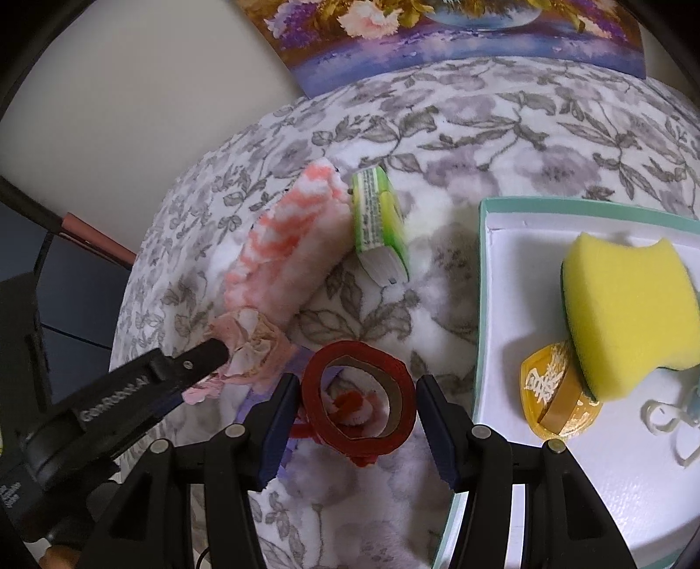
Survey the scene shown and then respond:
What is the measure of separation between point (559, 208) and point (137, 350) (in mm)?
551

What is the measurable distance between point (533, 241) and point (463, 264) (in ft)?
0.164

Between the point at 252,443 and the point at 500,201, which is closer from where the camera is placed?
the point at 252,443

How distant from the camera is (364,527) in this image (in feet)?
0.425

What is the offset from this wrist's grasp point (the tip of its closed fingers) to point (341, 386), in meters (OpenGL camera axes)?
(-0.010, -0.014, -0.039)

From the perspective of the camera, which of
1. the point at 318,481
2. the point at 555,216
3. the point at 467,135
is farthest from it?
the point at 467,135

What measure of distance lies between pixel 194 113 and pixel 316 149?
0.415 metres

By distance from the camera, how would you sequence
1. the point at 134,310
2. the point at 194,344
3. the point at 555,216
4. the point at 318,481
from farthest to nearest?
the point at 134,310, the point at 194,344, the point at 318,481, the point at 555,216

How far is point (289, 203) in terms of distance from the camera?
151 millimetres

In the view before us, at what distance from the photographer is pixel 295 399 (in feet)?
0.343

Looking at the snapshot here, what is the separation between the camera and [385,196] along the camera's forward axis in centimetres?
14.4

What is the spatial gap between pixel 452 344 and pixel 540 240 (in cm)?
8.7

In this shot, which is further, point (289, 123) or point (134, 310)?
point (134, 310)

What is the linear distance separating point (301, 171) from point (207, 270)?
0.506 ft

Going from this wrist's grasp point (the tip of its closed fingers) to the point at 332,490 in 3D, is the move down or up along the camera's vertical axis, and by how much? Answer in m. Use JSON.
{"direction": "down", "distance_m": 0.083}

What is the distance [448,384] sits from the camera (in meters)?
0.141

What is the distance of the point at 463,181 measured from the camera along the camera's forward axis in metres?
0.173

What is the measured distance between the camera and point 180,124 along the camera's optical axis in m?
0.415

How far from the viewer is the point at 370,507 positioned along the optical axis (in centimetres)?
13.3

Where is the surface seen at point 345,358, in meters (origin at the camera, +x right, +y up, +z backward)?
(-0.004, -0.023, -0.123)

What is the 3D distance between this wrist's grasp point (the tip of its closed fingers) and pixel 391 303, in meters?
0.062

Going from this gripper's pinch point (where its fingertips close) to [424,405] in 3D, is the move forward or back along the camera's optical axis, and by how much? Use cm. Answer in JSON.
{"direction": "back", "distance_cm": 3.0}

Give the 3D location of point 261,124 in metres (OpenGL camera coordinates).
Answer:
(-0.169, 0.334, -0.383)

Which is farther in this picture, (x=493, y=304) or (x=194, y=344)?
(x=194, y=344)

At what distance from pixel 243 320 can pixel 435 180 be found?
0.172 metres

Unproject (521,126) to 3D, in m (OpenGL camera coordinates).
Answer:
(0.147, 0.161, -0.162)

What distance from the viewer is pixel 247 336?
160mm
